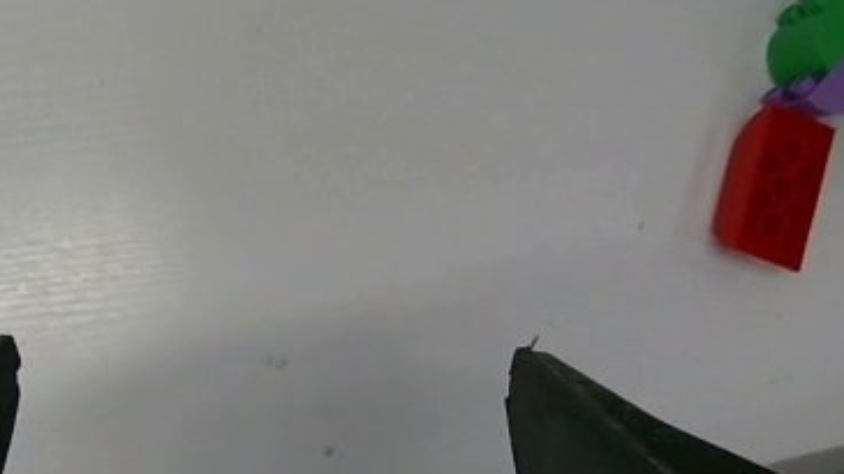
If pixels are streamed from the bottom row upward, does the green lego seen at x=835, y=10 arrive before the red lego seen at x=780, y=156?
1) no
2) yes
1)
Zoomed in at the bottom of this image and scrolling up, which of the green lego seen at x=835, y=10 or the red lego seen at x=780, y=156 comes into view first?
1) the red lego
2) the green lego
1)
